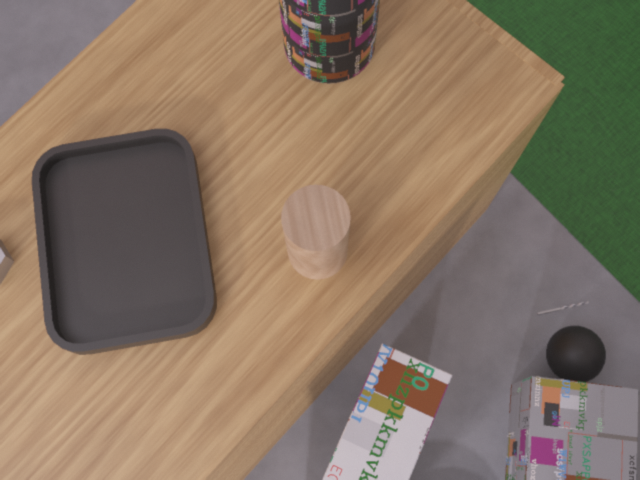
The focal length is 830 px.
### Say the depth of the point at <527, 439>.
740 millimeters.

### Length of the straight line joining the ball at <575, 354> and the cylinder at <316, 231>?
408 millimeters.

### Which object lies further away from the lens, the cylinder at <316, 231> or the ball at <575, 354>?
The ball.

### What's the depth of the tray at <122, 242> in this frame?
564 millimeters.

### Looking at this photo, what's the depth of the point at <221, 277>?
560 millimeters.

### Estimate how far from the lens the point at <550, 347> is.
812 millimeters.

### From this vantage point, how far off is the point at <449, 400>?
836 millimeters.

### At what distance from the camera does the point at <122, 55> appear?
603 millimeters.

